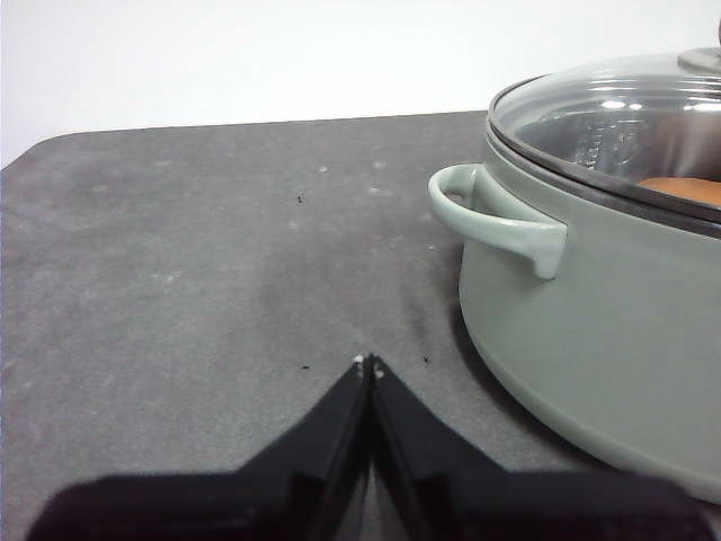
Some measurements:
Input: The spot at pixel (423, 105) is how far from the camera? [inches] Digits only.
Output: 30.4
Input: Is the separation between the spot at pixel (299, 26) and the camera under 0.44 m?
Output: no
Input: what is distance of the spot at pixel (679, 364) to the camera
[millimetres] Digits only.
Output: 185
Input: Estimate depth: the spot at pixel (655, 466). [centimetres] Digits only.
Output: 20.7
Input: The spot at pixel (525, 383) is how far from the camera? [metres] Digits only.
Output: 0.241
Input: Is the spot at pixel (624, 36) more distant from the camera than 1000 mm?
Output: no
